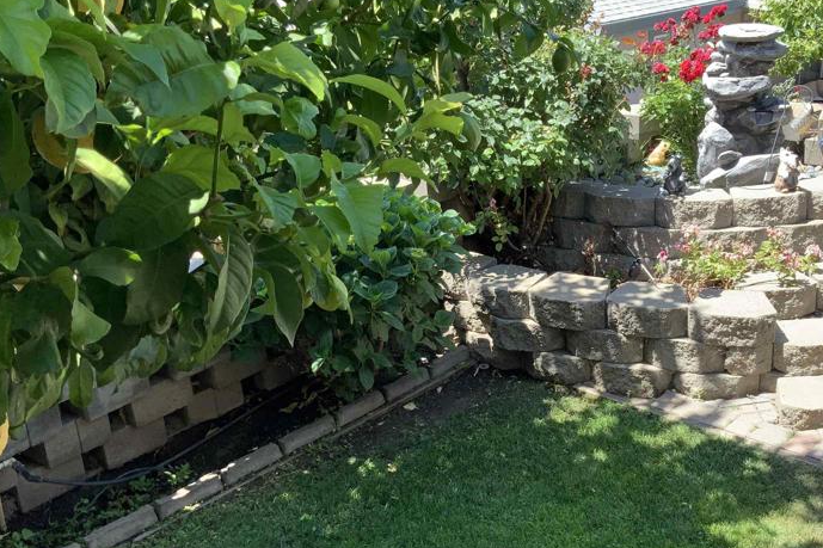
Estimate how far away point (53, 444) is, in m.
4.487
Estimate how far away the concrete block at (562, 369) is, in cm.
541.7
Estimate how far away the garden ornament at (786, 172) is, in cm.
547.9
